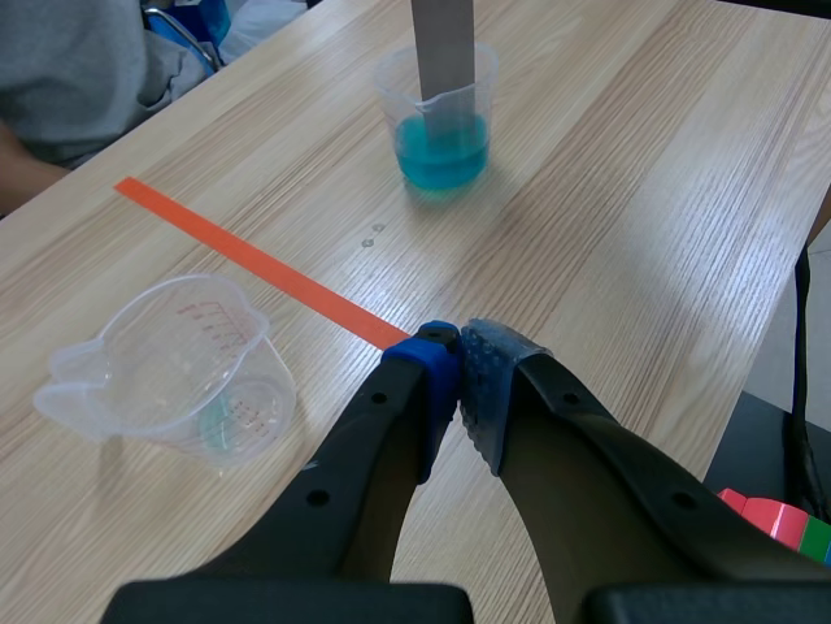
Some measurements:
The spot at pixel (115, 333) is 0.081 m above the tabletop.
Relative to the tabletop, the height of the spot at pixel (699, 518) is 0.233 m.
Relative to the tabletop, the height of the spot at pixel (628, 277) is 0.000 m.
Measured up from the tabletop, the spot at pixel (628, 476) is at 0.231 m.
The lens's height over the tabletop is 0.293 m.
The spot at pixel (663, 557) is 0.233 m above the tabletop.
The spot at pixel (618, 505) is 0.228 m above the tabletop.
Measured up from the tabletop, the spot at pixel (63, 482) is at 0.000 m.
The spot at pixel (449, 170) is 0.027 m above the tabletop.
